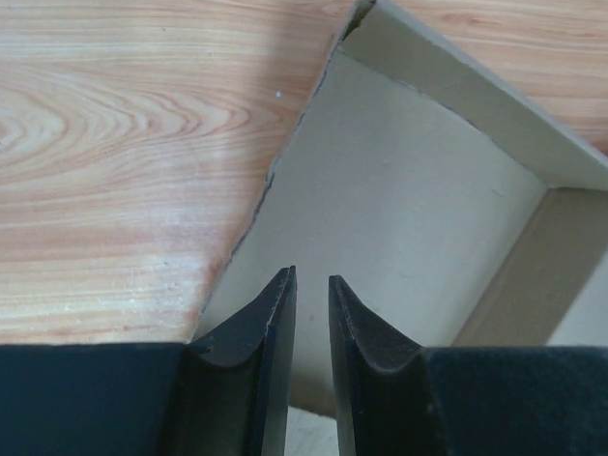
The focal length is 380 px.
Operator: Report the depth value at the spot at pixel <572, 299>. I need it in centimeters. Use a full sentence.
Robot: The camera's distance to the spot at pixel <572, 299> comes out to 21.7 centimetres.
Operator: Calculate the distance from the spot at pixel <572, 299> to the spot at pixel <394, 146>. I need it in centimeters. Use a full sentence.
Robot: The vector from the spot at pixel <572, 299> to the spot at pixel <394, 146> has a length of 14.0 centimetres.
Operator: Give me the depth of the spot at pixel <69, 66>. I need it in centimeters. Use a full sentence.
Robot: Along the camera's viewing axis, the spot at pixel <69, 66> is 20.2 centimetres out.
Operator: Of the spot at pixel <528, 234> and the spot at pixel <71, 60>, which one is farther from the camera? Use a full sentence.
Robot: Given the spot at pixel <71, 60> and the spot at pixel <528, 234>, the farther one from the lens is the spot at pixel <528, 234>.
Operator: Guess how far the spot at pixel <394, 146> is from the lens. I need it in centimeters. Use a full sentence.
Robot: The distance from the camera to the spot at pixel <394, 146> is 23.7 centimetres.
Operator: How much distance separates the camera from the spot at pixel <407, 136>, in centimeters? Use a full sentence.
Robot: Along the camera's viewing axis, the spot at pixel <407, 136> is 23.6 centimetres out.
